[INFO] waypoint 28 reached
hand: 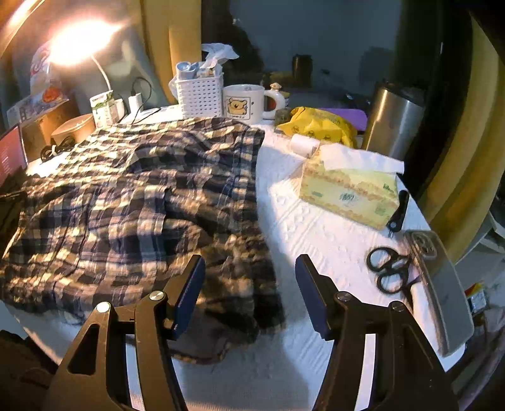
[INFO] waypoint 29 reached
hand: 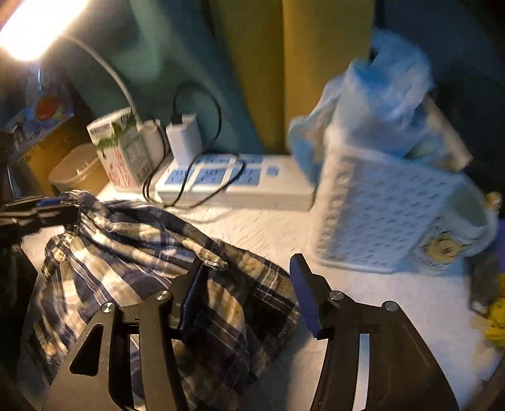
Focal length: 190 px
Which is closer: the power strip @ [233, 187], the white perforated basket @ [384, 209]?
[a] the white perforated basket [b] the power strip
a
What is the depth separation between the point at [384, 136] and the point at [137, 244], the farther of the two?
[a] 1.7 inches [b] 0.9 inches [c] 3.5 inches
a
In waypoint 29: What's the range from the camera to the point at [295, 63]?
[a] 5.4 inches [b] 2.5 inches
a
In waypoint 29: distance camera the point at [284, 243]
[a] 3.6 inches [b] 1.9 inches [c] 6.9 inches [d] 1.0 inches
c
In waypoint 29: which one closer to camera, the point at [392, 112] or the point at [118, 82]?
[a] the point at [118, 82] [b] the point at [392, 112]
b
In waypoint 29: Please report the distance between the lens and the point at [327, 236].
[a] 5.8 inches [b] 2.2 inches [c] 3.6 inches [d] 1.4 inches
a
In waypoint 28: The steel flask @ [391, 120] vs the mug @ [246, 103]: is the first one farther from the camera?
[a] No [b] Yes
a
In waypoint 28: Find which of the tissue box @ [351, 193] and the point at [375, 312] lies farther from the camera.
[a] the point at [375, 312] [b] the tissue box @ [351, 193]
b
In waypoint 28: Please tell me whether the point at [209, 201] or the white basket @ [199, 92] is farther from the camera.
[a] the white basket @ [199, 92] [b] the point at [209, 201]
a
